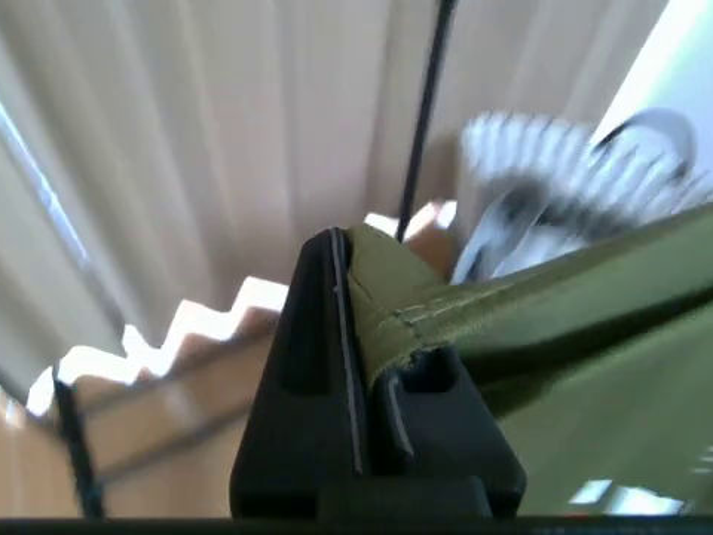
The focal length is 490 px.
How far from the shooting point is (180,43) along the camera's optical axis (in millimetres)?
670

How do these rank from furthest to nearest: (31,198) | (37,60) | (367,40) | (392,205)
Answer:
(392,205), (367,40), (31,198), (37,60)

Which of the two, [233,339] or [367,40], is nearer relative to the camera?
[367,40]

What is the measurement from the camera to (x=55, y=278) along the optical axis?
815 millimetres

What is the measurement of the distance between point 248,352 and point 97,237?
1.470ft

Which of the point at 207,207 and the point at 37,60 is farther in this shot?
the point at 207,207

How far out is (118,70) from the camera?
2.048 feet

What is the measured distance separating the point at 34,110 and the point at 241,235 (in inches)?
18.89

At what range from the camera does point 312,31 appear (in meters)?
0.771

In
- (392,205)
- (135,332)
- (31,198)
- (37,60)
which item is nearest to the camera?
(37,60)

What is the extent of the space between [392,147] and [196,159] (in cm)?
43.7

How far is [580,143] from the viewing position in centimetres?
96.2

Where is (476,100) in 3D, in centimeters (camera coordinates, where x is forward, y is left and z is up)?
(108.3, -25.5, 36.3)

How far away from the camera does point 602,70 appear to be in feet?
3.961

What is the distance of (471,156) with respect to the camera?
890 mm

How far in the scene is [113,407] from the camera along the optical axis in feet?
3.259

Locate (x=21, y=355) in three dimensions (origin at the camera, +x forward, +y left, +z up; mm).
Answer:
(916, 675, -178)

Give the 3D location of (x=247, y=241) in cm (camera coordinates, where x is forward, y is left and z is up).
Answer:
(102.3, 23.6, 5.6)

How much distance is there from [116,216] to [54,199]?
12.3 cm

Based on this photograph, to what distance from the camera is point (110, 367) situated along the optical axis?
1047 mm

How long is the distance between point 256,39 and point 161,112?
17.7cm

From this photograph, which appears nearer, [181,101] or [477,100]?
[181,101]

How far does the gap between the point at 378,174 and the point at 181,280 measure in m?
0.487
